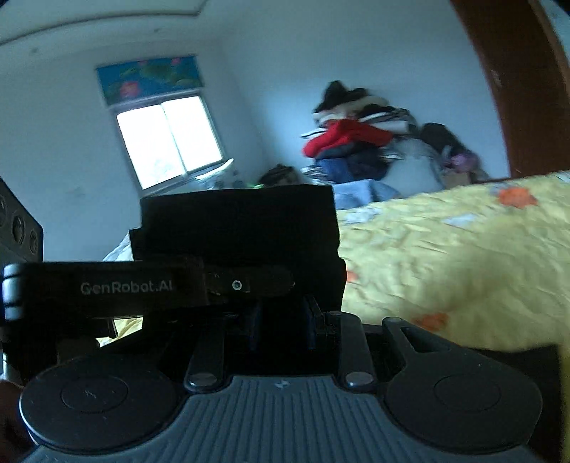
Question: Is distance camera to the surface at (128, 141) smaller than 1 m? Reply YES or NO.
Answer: NO

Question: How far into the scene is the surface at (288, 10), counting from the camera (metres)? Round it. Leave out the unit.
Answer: 2.1

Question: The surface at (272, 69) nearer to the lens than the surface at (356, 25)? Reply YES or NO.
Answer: NO

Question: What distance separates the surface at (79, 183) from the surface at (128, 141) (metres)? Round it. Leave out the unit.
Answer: 0.6

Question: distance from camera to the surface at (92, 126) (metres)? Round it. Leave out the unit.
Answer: 1.8

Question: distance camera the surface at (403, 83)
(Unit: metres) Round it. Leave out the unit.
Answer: 1.9

